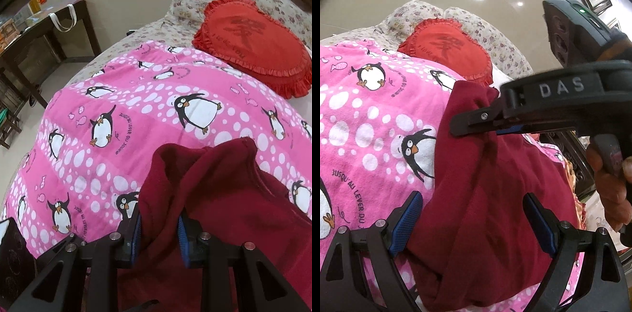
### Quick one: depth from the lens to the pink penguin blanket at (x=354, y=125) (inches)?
3.6

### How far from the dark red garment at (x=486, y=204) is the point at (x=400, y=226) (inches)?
2.8

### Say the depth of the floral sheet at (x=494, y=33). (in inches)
24.5

